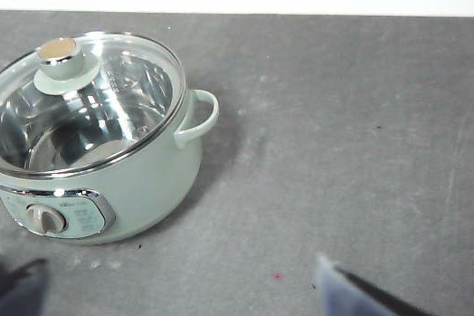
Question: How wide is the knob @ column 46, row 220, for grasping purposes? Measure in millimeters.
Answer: 37

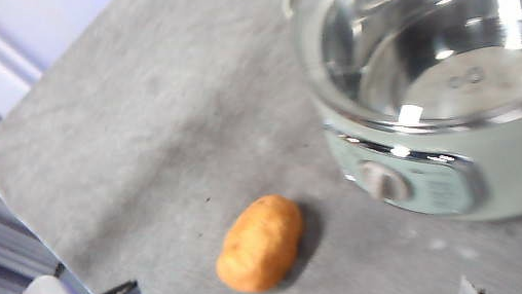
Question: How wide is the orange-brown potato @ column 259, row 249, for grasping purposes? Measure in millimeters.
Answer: 62

